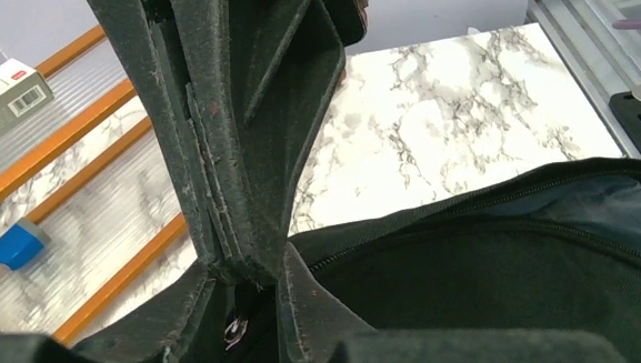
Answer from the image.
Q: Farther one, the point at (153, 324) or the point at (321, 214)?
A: the point at (321, 214)
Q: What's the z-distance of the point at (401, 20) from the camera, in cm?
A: 70.1 centimetres
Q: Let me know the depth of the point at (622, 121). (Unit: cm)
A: 51.7 centimetres
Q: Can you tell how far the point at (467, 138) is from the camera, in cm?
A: 54.0 centimetres
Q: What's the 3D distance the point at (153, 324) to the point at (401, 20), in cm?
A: 68.6 centimetres
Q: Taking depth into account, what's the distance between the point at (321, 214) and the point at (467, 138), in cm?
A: 18.2 centimetres
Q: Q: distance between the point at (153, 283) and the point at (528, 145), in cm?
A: 41.0 centimetres
